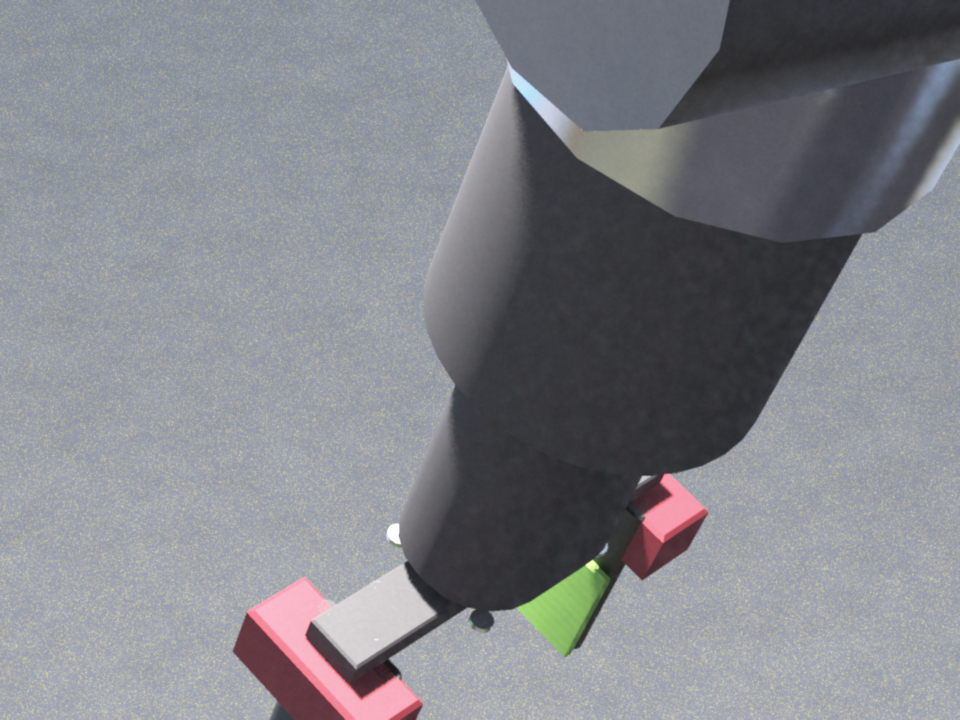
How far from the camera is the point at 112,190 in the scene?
3148 mm

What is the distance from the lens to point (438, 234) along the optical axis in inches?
119.96

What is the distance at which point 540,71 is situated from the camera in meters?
0.36

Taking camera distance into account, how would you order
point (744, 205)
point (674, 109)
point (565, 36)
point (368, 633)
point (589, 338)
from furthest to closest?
point (368, 633) > point (589, 338) > point (744, 205) > point (565, 36) > point (674, 109)

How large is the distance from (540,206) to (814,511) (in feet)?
7.16

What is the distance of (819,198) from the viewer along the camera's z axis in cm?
37.1

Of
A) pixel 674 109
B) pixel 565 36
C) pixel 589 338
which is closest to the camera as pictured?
pixel 674 109

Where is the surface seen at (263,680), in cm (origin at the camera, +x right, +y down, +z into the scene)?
(-4.2, 6.3, 47.9)

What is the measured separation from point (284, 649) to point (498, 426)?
0.07 m

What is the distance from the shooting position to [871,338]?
111.58 inches

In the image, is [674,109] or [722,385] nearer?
[674,109]

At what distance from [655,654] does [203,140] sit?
3.976 feet

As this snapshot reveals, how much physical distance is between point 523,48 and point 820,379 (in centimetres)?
242.9

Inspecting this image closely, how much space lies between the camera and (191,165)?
3206mm

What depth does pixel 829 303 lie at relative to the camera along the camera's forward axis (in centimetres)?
290.1

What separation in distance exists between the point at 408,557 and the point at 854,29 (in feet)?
0.62

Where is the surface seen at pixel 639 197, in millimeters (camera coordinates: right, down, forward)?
(25, -25, 382)

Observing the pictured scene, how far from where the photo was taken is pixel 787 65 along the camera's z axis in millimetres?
323

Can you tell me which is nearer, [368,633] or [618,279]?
[618,279]

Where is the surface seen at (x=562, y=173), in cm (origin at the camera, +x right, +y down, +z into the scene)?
(1.3, -3.0, 38.9)

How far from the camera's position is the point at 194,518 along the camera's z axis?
8.326 ft

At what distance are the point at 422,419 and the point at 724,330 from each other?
2.30 meters

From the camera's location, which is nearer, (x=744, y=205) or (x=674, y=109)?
(x=674, y=109)
